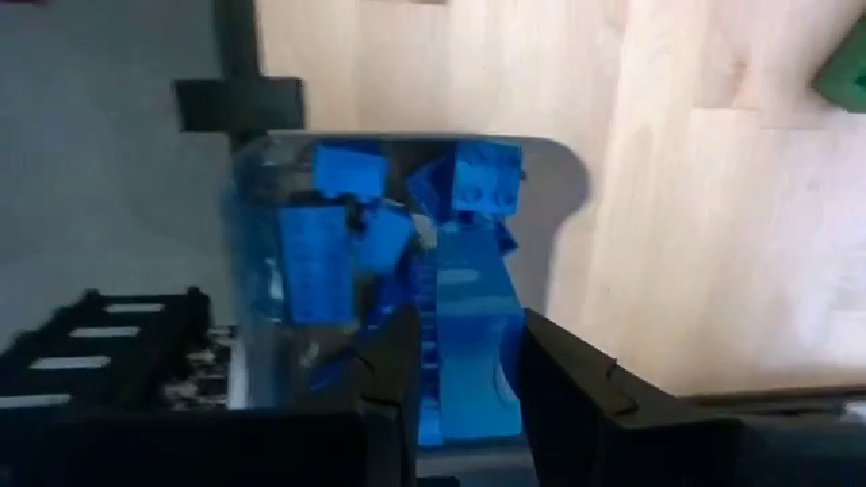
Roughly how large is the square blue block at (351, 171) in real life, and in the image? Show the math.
Real span ≈ 3.1 cm
Endpoints: (314, 168), (385, 175)
Apparent span = √((385 − 314)² + (175 − 168)²) = 71 px
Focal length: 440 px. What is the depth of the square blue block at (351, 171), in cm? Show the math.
Depth = focal length × real span ÷ apparent span = 440 × 3.1 ÷ 71 = 19.2 cm
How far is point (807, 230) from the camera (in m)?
0.28
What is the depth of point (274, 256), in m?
0.23
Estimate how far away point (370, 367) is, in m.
0.07
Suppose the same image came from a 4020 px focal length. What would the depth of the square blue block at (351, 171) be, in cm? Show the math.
Depth = focal length × real span ÷ apparent span = 4020 × 3.1 ÷ 71 = 175.5 cm
